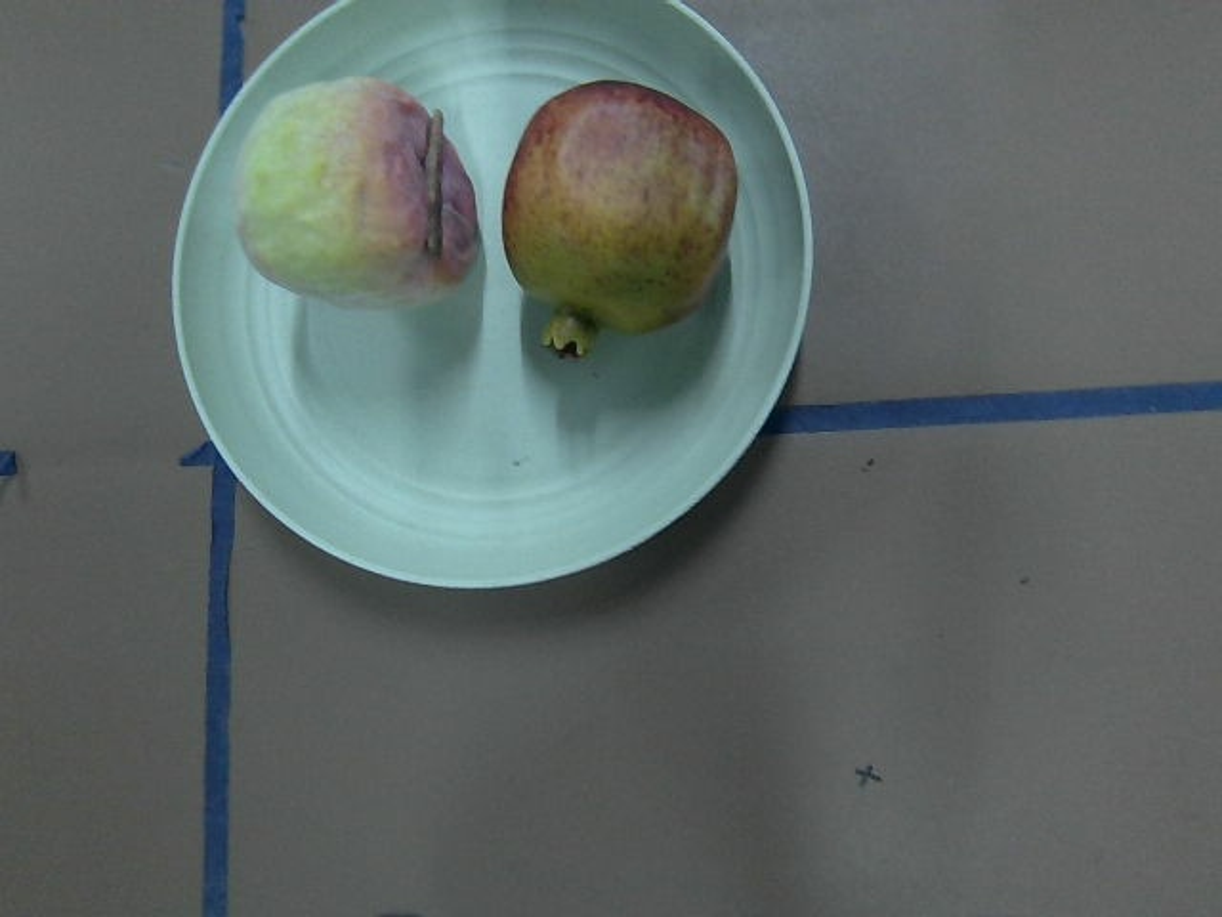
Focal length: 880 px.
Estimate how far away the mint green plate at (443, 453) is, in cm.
31.4
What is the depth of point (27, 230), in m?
0.368
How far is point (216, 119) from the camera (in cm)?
36.2
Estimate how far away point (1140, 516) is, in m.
0.303
